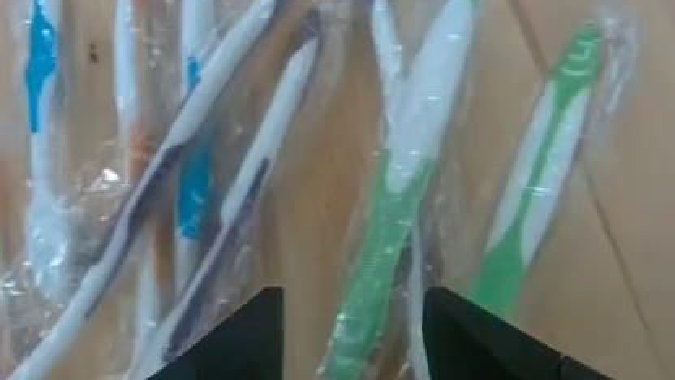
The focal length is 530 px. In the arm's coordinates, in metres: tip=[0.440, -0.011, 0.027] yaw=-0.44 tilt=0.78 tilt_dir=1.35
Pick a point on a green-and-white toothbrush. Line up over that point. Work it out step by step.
Green-and-white toothbrush: pixel (401, 241)
Spot straight below the gripper: (380, 330)
Offset right in the image ≈ 0.008 m
Offset up in the image ≈ 0.023 m
Image right, in the arm's axes = (cos(yaw), sin(yaw)) = (cos(-0.44), sin(-0.44)) = (0.905, -0.426)
Image up, in the arm's axes = (-sin(yaw), cos(yaw)) = (0.426, 0.905)
Move = offset right × image right + offset up × image up = 0.008 × (0.905, -0.426) + 0.023 × (0.426, 0.905) = (0.017, 0.017) m
New position = tip + move = (0.440, -0.011) + (0.017, 0.017) = (0.457, 0.006) m
Length of the move = √(0.017² + 0.017²) = 0.024 m
Lined up already (within 0.02 m)? 0.024 ≥ 0.02, so no
